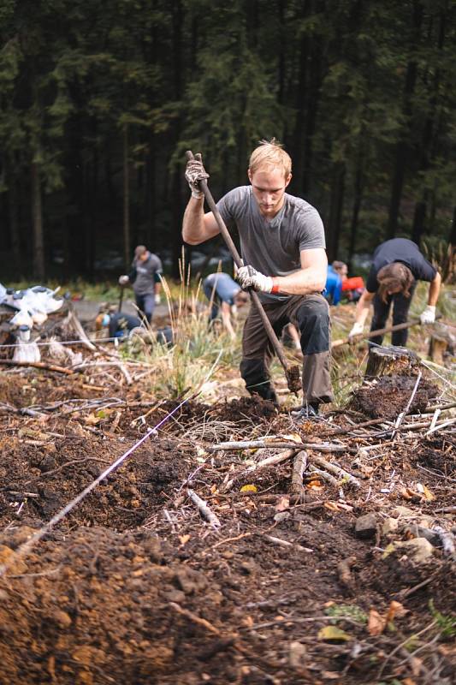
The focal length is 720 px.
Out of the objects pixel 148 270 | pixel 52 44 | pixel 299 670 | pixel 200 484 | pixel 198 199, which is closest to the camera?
pixel 299 670

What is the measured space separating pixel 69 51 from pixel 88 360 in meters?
11.6

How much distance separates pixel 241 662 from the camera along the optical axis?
2.12m

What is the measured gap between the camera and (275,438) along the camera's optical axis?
12.4 feet

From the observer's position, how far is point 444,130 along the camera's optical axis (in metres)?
17.6

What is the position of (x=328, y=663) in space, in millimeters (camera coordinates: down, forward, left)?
(956, 2139, -299)

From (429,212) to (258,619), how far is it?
21.0 m

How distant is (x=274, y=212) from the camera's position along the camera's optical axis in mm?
4445

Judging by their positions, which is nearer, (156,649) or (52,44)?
(156,649)

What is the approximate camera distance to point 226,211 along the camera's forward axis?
4621mm

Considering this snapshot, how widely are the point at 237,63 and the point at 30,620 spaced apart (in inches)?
581

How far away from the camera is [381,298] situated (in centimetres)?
672

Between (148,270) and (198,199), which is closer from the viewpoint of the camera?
(198,199)

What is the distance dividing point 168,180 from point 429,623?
23882mm

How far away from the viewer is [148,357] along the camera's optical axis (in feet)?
21.2

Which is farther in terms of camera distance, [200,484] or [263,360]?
[263,360]

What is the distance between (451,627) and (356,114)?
14208 mm

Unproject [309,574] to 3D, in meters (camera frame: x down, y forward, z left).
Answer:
(0.85, 2.63, -0.30)

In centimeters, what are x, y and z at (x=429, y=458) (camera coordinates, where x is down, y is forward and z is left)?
(60, 370, -104)

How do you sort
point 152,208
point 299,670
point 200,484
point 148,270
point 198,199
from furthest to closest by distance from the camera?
point 152,208 → point 148,270 → point 198,199 → point 200,484 → point 299,670

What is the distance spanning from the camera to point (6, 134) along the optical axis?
16.3 metres

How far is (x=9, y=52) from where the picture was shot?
15.4m

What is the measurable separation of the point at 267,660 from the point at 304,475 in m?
1.39
